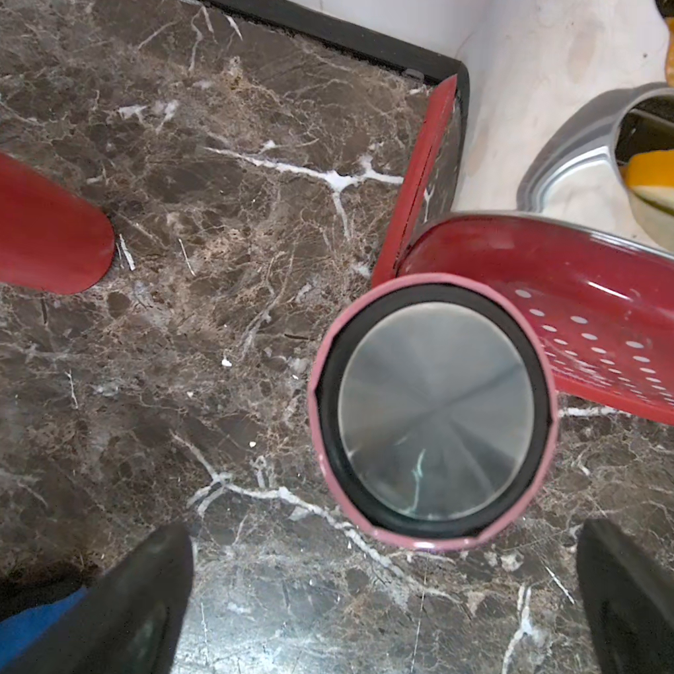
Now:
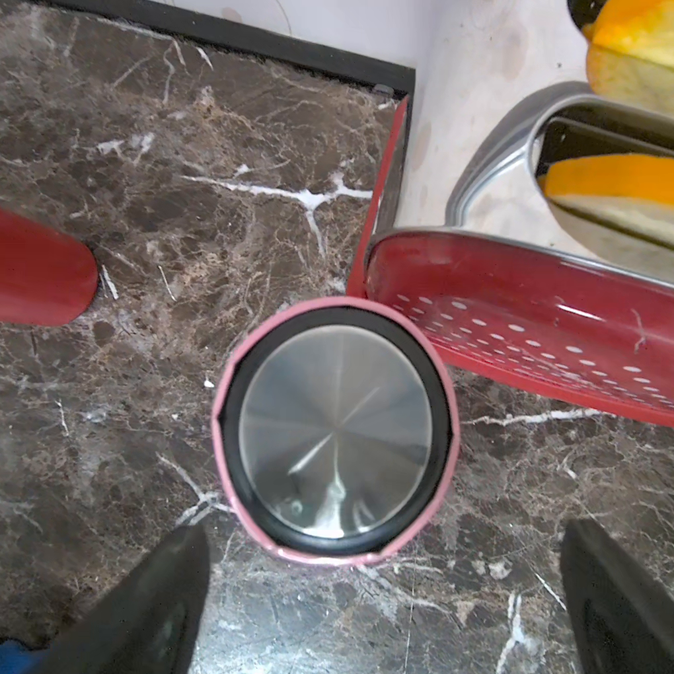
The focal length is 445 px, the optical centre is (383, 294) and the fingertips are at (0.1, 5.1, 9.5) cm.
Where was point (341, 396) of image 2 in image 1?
[445, 376]
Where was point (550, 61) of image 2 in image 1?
[636, 50]
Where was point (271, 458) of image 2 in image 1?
[371, 434]
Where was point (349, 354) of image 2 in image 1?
[453, 333]
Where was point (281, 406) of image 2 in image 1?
[382, 381]
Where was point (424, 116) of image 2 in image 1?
[489, 99]
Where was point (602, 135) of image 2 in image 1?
out of view
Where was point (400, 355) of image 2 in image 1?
[503, 338]
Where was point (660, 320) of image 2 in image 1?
out of view
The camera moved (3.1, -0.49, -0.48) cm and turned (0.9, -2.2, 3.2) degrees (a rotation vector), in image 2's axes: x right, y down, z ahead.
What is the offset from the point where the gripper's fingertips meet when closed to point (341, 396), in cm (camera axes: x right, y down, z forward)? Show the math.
Match in image 1: (445, 376)
Lens distortion: small
With the camera's turn undone = (445, 376) rotated by (-0.9, 2.2, -3.2) degrees = (467, 380)
Parallax in x = 467 - 341 = 126 px
Pixels from centre = 467 - 383 = 84 px
Depth = (focal length × move right - pixels from centre × move ahead) / parallax = (445 × 3.1 - 84 × (-0.48)) / 126 = (1379.5 - (-40.32)) / 126 = 1419.82 / 126 = 11.3 cm
Right of the camera ≈ -1.1 cm
Down from the camera ≈ 2.4 cm
Offset = (right, down, depth) - fingertips = (-1.1, 2.4, 11.3) - (0.1, 5.1, 9.5) = (-1.2, -2.7, 1.8) cm
Between the fingers? no
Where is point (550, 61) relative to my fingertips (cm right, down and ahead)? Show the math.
Match in image 1: (636, 50)
Lens distortion: small
With the camera's turn undone = (636, 50) rotated by (-0.9, 2.2, -3.2) degrees = (643, 39)
Parallax in x = 643 - 550 = 93 px
Pixels from centre = 643 - 383 = 260 px
Depth = (focal length × move right - pixels from centre × move ahead) / parallax = (445 × 3.1 - 260 × (-0.48)) / 93 = (1379.5 - (-124.8)) / 93 = 1504.3 / 93 = 16.2 cm
Right of the camera ≈ 6.0 cm
Down from the camera ≈ -7.9 cm
Offset = (right, down, depth) - fingertips = (6.0, -7.9, 16.2) - (0.1, 5.1, 9.5) = (5.9, -13.0, 6.7) cm
Between the fingers? no
